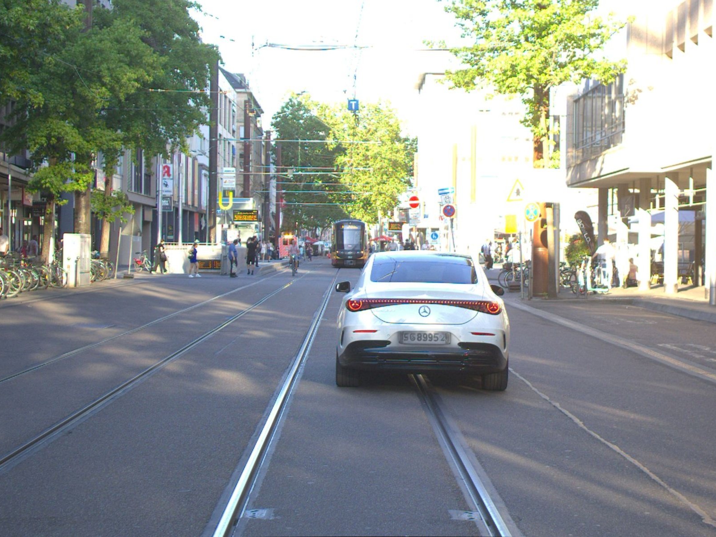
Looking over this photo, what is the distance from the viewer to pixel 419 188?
71.1 metres

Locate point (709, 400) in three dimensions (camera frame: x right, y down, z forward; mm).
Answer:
(3761, 1399, 16360)

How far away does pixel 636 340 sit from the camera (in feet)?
87.5

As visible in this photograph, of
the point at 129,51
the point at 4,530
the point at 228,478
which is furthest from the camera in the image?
the point at 129,51

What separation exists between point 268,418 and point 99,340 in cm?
1056

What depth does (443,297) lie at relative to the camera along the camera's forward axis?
15.1 meters

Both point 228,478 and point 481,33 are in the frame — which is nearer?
point 228,478

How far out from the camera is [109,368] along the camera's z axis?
60.1 feet

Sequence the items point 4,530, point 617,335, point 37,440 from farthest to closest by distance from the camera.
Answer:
point 617,335 → point 37,440 → point 4,530

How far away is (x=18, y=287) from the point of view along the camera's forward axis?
3599 cm

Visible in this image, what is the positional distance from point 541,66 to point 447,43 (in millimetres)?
3239

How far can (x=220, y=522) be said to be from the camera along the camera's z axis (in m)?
8.35

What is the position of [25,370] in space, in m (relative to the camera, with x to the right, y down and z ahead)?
(-3.88, 1.18, 17.94)

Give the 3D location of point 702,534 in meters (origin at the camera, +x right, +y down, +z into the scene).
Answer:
(1.89, 1.45, 8.38)

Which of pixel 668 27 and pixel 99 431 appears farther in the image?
pixel 668 27

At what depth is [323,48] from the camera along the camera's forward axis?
49237mm

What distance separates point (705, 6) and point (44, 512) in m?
38.2

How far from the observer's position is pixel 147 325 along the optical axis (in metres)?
28.3

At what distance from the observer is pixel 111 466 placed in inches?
411

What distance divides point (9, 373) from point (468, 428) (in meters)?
6.87

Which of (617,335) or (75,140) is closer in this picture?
(617,335)

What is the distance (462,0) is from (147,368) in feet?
98.2

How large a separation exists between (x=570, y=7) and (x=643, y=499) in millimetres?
35881
